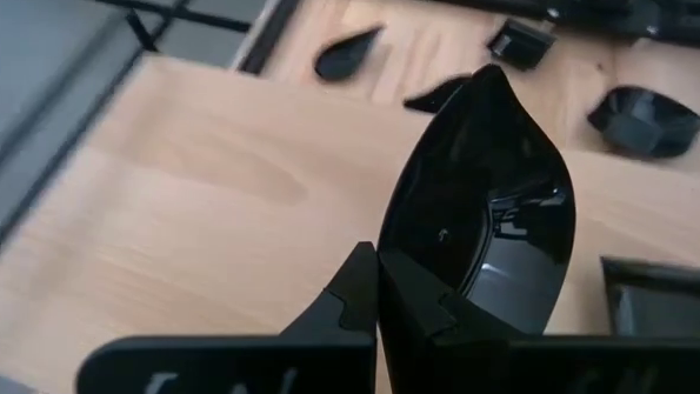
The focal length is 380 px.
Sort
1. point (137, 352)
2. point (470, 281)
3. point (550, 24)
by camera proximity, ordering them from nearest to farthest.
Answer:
point (137, 352)
point (470, 281)
point (550, 24)

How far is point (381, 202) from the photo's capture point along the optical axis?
0.205 m

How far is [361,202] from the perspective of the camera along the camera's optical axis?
205 mm

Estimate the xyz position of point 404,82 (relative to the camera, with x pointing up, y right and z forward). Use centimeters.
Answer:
(13.0, 6.2, 43.6)

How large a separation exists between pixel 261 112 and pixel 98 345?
0.149 m

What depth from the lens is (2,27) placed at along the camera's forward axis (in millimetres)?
1463

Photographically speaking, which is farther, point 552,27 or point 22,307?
point 552,27

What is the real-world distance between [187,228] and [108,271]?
0.043m

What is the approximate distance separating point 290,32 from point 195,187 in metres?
0.336

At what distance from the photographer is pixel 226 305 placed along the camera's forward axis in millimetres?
181

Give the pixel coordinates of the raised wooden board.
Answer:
(187, 205)

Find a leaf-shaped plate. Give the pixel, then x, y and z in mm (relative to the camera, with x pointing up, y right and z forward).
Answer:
(488, 205), at (-3, 50, 137)

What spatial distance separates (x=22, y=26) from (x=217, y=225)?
1.894m

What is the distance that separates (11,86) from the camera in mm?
1331

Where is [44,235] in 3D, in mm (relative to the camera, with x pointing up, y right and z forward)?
(-21, -164, 199)

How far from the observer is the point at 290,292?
0.602 feet

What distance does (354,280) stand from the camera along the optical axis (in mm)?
79

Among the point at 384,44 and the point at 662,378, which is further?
the point at 384,44

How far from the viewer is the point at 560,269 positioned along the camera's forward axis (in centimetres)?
14.8
